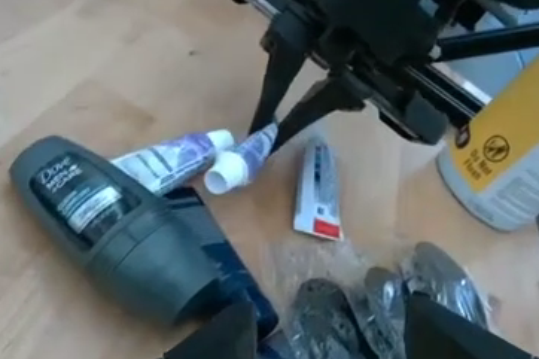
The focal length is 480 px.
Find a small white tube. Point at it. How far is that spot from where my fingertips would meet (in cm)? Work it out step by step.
Where the fingertips would meet: pixel (328, 312), depth ~ 11.0 cm
Small white tube: pixel (163, 166), depth ~ 26.0 cm
Forward = object depth - fingertip depth = 26.0 - 11.0 = 15.0 cm
Right of the fingertips ~ -7.5 cm
Down from the fingertips ~ -5.3 cm
Total distance = sqrt(forward**2 + right**2 + down**2) = sqrt(15.0**2 + (-7.5)**2 + (-5.3)**2) = 17.6 cm
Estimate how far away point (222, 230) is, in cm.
27.8
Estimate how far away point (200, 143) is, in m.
0.277
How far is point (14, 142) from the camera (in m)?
0.241
